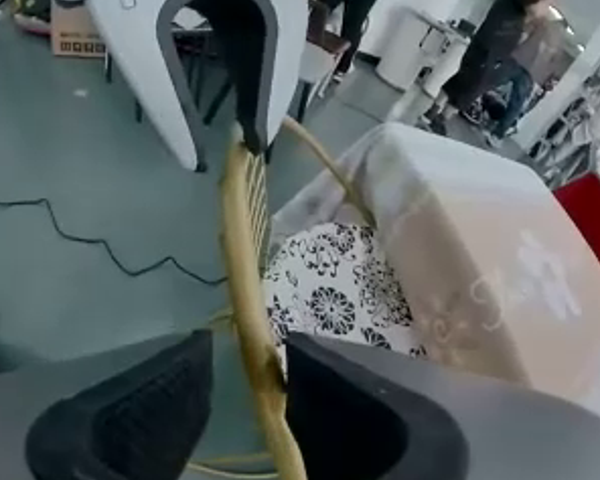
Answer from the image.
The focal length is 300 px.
The point at (511, 240) is how far from the camera?
=> about 17.8 inches
Could you estimate how far the point at (528, 203) is from the camera?
=> about 23.3 inches
Can you tell how far the point at (436, 264) is from the camera?
=> about 16.1 inches
I'm wondering how far the point at (528, 203) is from the point at (511, 240).
=> about 8.6 inches
What's the depth of the point at (240, 39) in this frame?
=> about 5.3 inches
Could you estimate how far the point at (29, 47) is from the camera?
=> about 39.5 inches
